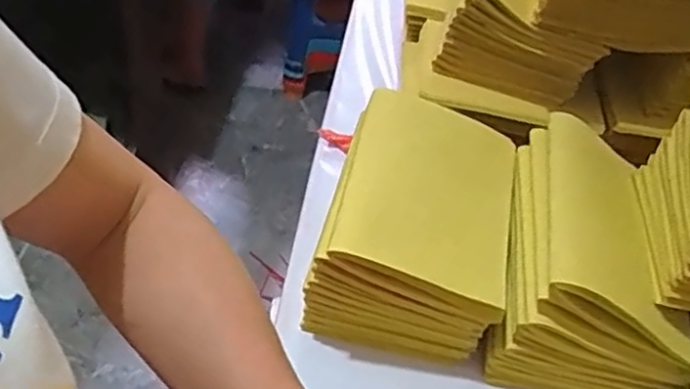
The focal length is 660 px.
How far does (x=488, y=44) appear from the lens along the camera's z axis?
553 millimetres

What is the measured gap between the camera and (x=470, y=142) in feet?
1.592

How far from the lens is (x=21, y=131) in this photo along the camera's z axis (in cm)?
25.4

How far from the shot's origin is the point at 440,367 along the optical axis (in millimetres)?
459

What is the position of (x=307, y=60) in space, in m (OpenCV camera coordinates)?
(-0.117, -0.418, 2.058)

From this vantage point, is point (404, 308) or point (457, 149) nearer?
point (404, 308)

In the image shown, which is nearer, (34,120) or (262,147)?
(34,120)

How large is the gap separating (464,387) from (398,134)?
184 mm

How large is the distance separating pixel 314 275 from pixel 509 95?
0.268 m

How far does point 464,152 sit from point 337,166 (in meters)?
0.163

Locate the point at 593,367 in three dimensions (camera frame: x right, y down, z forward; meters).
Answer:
(0.159, 0.110, 0.423)

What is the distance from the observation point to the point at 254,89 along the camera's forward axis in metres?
2.173

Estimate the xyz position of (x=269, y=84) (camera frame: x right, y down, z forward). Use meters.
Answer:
(-0.247, -0.359, 2.160)

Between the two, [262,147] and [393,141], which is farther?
[262,147]

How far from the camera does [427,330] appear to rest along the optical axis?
1.439 feet

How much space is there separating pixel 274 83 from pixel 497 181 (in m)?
1.762

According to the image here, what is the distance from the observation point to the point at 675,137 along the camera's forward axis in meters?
0.440

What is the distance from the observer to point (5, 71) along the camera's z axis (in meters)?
0.248

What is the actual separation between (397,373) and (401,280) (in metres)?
0.089

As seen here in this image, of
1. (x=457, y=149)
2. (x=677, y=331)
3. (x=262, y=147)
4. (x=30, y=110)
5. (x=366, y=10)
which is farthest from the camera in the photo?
(x=262, y=147)

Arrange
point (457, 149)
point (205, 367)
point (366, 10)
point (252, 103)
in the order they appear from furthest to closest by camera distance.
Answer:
point (252, 103)
point (366, 10)
point (457, 149)
point (205, 367)

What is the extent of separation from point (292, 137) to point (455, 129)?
1517mm

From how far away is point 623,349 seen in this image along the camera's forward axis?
0.406 metres
